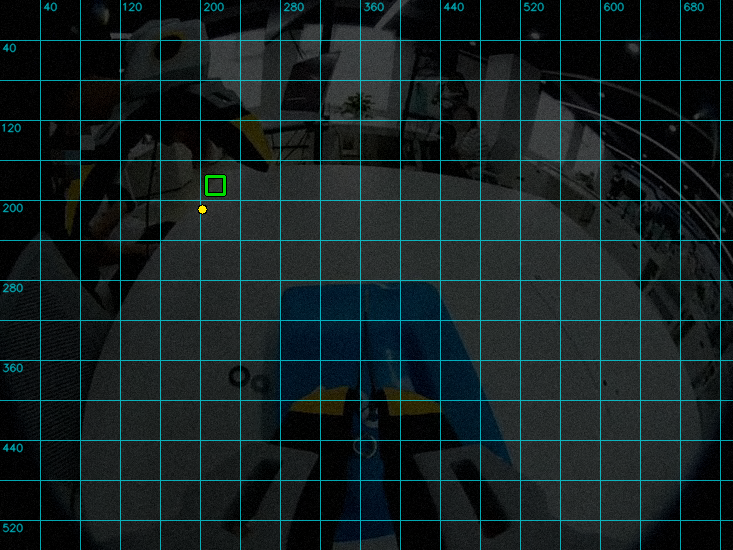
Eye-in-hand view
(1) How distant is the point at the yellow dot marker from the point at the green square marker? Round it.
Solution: 14 cm
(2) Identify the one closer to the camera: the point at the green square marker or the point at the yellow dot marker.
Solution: The point at the yellow dot marker
